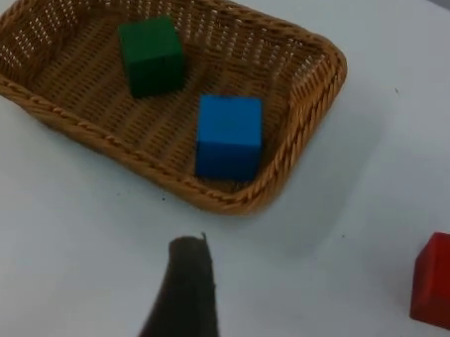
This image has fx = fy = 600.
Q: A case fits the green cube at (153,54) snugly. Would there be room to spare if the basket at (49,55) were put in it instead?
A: no
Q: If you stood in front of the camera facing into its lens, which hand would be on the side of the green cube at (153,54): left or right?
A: right
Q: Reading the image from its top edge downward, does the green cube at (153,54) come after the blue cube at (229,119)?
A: no
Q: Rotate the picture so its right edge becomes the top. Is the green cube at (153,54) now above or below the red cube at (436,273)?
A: below
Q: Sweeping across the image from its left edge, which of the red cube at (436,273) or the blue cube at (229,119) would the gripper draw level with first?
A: the blue cube
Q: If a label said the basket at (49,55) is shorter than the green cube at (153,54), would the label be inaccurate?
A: yes
